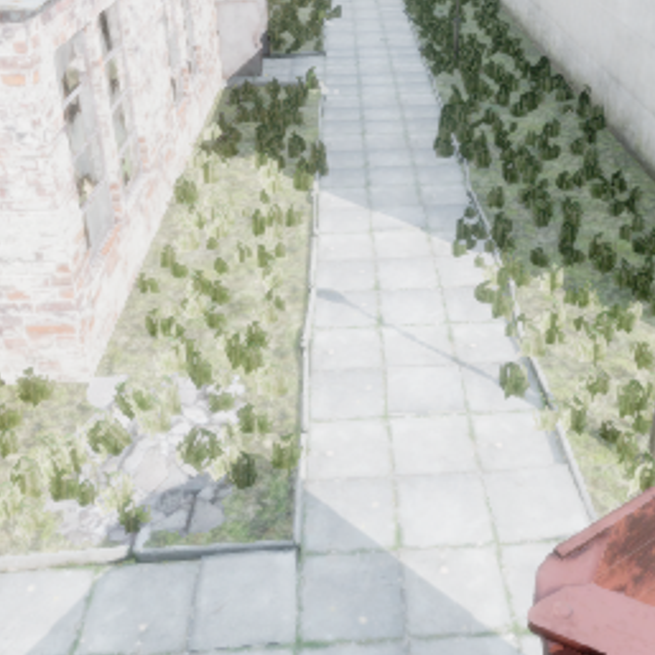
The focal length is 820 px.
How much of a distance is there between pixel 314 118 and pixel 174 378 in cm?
1038

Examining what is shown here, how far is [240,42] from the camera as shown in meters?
22.0

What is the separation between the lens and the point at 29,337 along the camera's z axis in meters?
11.1

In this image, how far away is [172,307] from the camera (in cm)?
1251

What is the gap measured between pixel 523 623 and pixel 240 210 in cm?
941

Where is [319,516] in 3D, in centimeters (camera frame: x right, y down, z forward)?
(-4, 192, 928)

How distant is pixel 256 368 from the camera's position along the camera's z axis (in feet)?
37.3

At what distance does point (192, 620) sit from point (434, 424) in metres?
3.58

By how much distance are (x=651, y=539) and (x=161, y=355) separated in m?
7.48

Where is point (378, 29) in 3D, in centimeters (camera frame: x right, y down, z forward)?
(180, -1058, 2734)

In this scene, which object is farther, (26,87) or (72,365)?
(72,365)

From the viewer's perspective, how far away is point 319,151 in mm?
16674

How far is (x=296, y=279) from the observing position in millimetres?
13383

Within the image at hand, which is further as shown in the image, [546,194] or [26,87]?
[546,194]

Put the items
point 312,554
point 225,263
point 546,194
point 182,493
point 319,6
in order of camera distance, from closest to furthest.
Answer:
1. point 312,554
2. point 182,493
3. point 225,263
4. point 546,194
5. point 319,6

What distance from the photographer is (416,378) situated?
11057 millimetres

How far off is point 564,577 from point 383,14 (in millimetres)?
28079

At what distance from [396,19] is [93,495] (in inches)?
934

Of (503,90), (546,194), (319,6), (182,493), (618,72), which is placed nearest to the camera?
(182,493)

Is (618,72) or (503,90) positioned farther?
(503,90)

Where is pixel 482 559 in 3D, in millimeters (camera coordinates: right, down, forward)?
(1597, 2240, 8668)

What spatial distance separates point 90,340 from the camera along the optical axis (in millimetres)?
11380

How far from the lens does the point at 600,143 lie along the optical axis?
57.9ft
